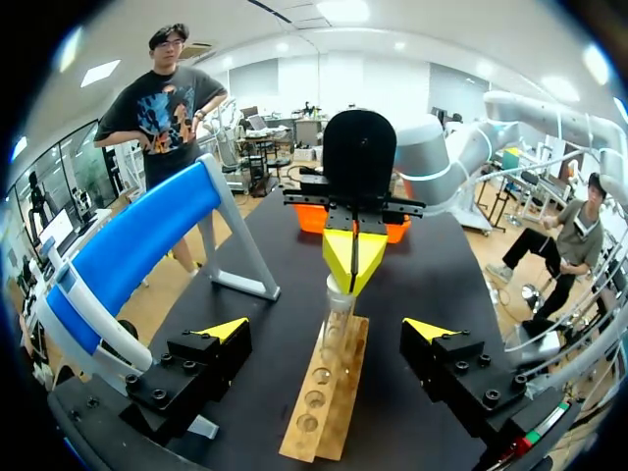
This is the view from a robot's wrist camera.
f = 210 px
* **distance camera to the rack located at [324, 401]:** 17.7 cm
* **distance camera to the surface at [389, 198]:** 18.9 cm
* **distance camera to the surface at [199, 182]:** 22.7 cm
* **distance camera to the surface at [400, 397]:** 23.6 cm
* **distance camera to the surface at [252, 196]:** 244.6 cm
